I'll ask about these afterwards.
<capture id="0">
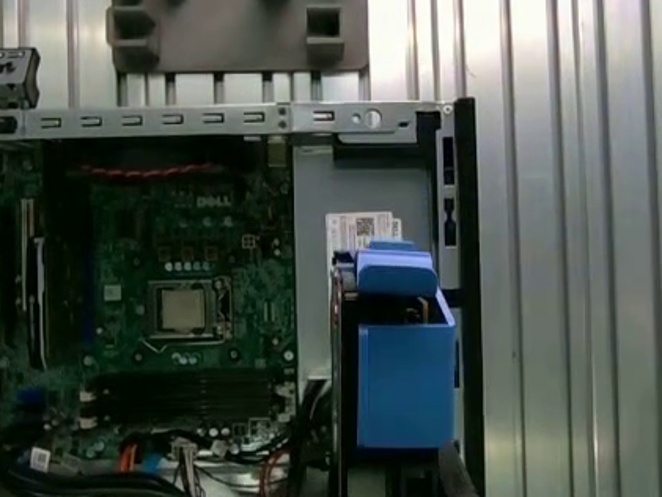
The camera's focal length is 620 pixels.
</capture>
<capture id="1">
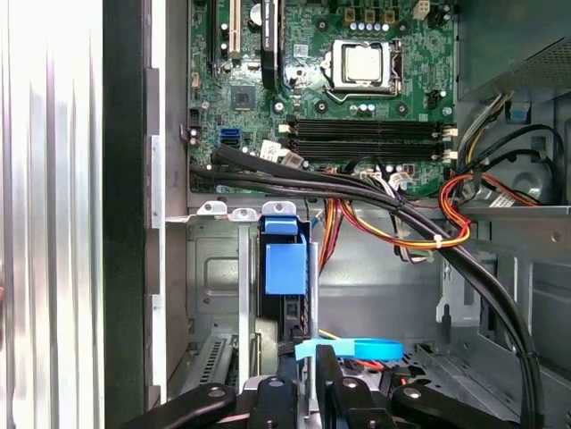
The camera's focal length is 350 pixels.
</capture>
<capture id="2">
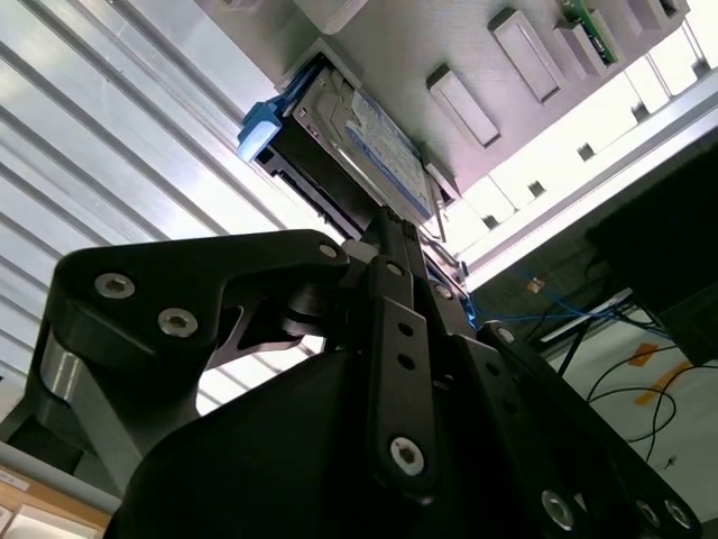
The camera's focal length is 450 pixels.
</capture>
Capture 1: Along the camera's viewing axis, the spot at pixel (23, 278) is 32.7 cm out.
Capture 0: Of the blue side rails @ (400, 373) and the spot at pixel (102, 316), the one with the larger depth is the spot at pixel (102, 316).
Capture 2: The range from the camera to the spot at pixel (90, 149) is 31.6 cm.
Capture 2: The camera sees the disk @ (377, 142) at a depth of 21.6 cm.
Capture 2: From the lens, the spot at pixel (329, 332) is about 11.3 cm away.
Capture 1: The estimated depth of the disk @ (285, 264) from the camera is 18.1 cm.
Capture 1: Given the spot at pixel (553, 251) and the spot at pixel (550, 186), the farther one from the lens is the spot at pixel (550, 186).
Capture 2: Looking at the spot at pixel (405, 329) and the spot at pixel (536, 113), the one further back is the spot at pixel (536, 113).
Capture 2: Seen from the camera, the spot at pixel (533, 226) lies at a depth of 33.7 cm.
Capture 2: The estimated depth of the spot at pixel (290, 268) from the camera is 10.3 cm.
